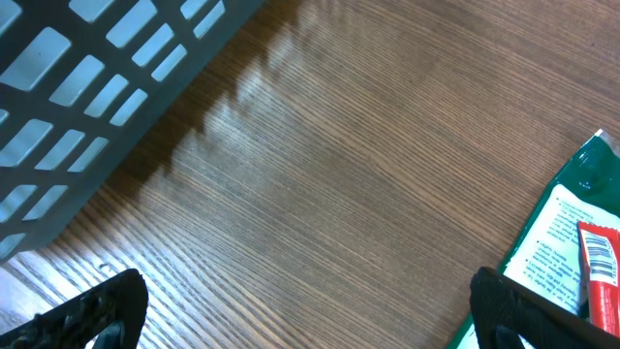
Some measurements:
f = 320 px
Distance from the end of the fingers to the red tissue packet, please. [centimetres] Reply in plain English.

21.5 cm from the fingertips.

